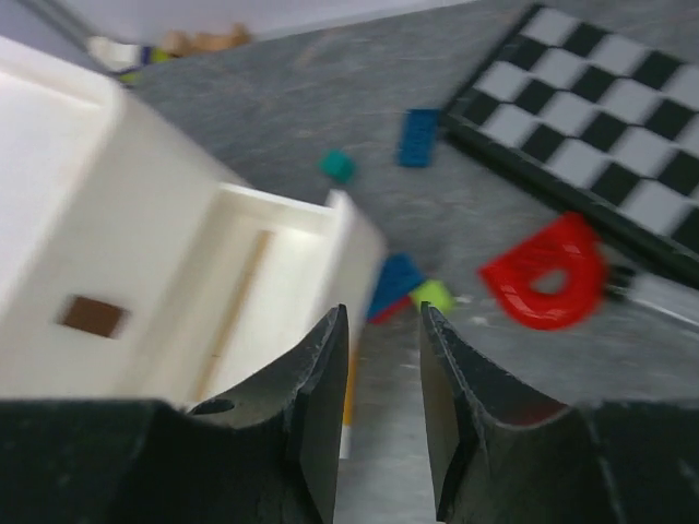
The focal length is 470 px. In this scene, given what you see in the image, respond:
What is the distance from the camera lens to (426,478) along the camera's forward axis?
15.24 inches

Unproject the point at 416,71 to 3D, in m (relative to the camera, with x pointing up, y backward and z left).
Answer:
(0.214, -0.525, -0.076)

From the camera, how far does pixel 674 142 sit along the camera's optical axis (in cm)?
35.5

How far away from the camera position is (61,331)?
301mm

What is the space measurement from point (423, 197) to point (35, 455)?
455mm

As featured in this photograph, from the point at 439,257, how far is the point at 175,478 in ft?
1.376

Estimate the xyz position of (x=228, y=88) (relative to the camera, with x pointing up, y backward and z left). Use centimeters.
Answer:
(22.7, -63.3, 15.6)

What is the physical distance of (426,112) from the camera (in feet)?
1.606

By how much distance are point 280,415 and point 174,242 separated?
30.6 centimetres

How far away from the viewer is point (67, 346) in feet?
1.008

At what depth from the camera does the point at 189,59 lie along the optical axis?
2.248 feet

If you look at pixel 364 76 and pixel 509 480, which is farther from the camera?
pixel 364 76

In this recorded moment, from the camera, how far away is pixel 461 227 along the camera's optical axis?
44.5cm

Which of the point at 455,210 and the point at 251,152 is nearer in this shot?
the point at 455,210

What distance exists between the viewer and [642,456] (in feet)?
0.099

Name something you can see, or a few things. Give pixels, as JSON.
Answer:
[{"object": "red ring", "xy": [540, 274]}]

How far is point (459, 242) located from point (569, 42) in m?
0.212

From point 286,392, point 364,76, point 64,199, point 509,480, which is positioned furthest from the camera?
point 364,76
